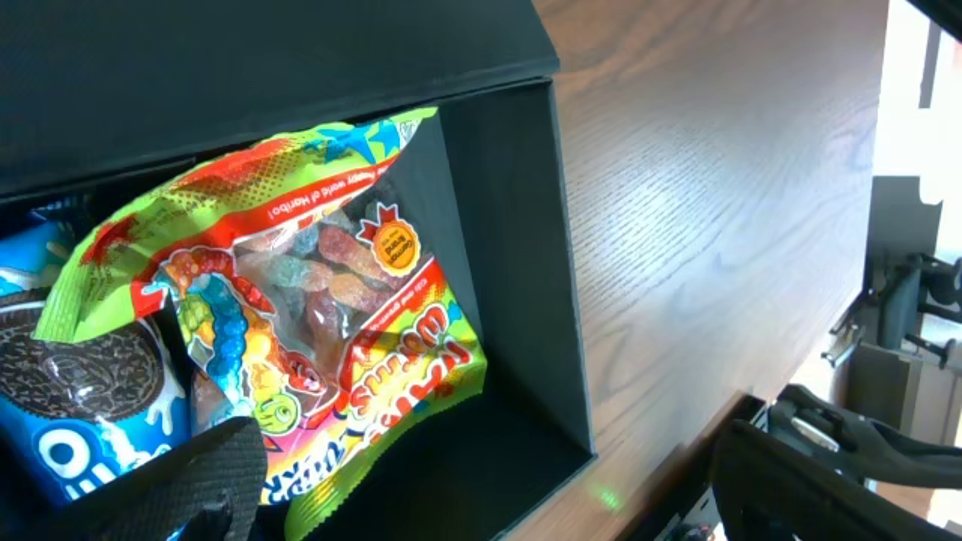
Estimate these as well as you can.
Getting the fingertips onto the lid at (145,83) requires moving 7.3 centimetres to the left, 6.3 centimetres up and 4.2 centimetres forward.
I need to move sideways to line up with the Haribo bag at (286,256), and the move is 7.1 centimetres to the left.
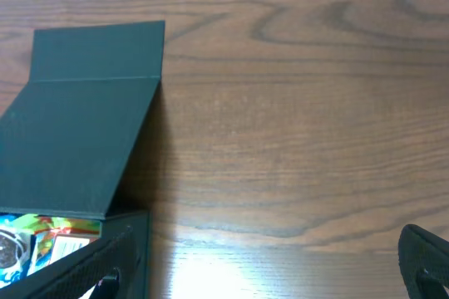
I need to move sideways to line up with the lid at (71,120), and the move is 23.5 centimetres to the left.
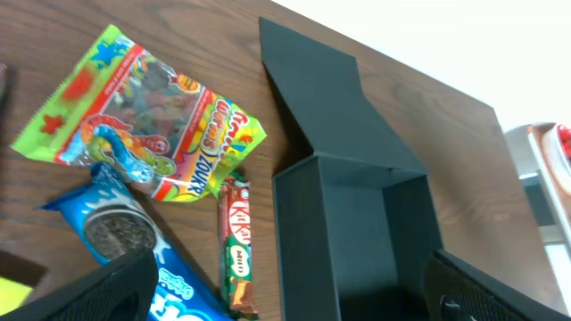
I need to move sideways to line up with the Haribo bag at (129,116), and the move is 13.6 centimetres to the left.
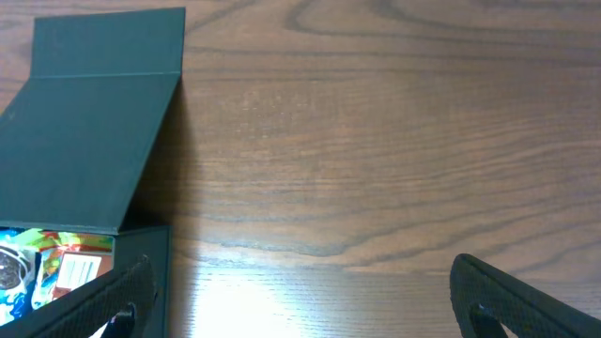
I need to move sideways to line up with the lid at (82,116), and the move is 23.3 centimetres to the left.
